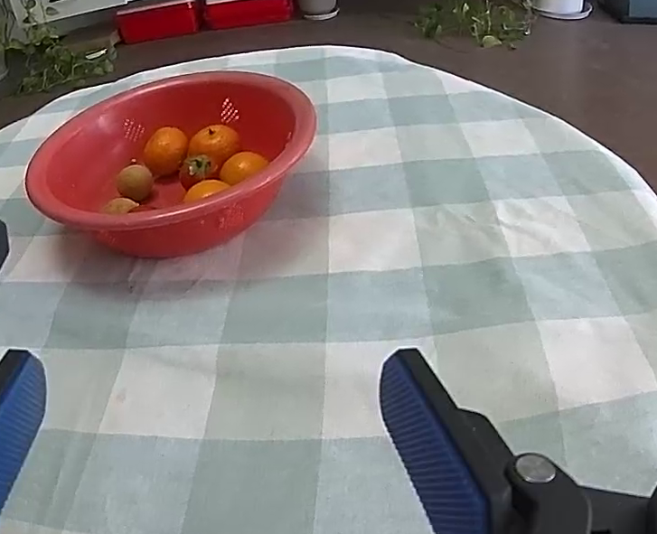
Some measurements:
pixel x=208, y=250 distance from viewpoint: 339 mm.
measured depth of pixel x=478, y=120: 432 mm.
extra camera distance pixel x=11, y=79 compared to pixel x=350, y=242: 1720 mm.
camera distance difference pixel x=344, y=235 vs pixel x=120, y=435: 98 mm.
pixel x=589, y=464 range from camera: 210 mm.
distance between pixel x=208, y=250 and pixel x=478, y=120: 245 mm.
